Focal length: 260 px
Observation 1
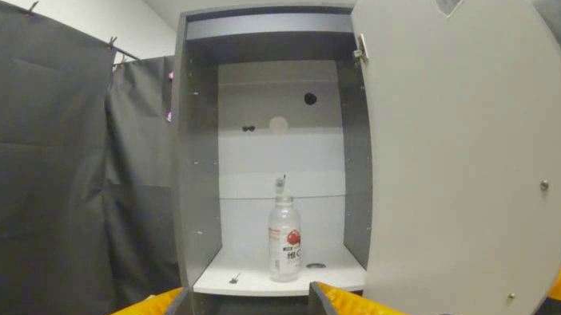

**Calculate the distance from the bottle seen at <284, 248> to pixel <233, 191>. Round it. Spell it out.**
Fifteen centimetres.

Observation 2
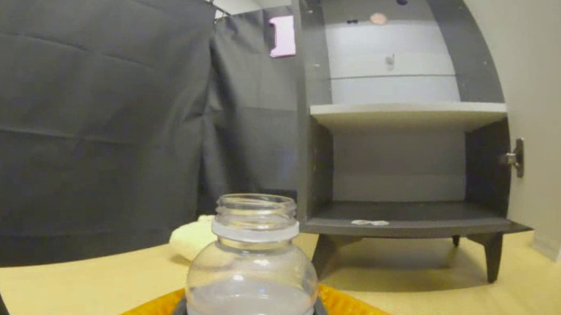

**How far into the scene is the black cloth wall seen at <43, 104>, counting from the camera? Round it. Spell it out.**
Fifty-eight centimetres.

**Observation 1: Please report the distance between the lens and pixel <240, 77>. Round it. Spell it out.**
Thirty-eight centimetres.

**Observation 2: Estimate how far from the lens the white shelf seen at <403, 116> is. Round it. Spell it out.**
Forty centimetres.

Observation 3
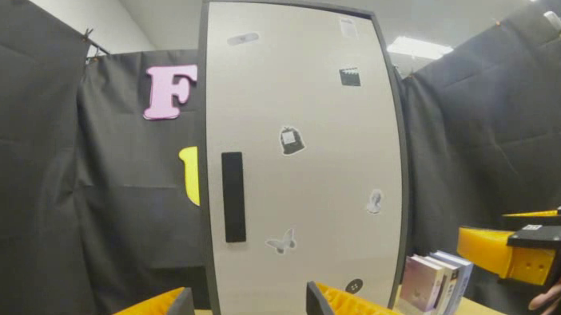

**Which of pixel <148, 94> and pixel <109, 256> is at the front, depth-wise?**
Pixel <109, 256>.

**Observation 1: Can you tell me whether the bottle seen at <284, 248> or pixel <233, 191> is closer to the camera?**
The bottle seen at <284, 248>.

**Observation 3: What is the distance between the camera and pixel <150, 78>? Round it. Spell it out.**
One hundred twelve centimetres.

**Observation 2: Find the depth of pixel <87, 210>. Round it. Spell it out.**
Seventy-four centimetres.

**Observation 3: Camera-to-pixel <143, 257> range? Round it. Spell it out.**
Ninety-four centimetres.

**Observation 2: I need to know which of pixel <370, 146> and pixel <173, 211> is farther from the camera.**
Pixel <173, 211>.

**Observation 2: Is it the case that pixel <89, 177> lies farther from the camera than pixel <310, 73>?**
Yes.

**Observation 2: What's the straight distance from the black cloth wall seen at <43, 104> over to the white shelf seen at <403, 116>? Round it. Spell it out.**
One hundred five centimetres.

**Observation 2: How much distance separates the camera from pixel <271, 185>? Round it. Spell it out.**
One hundred thirteen centimetres.

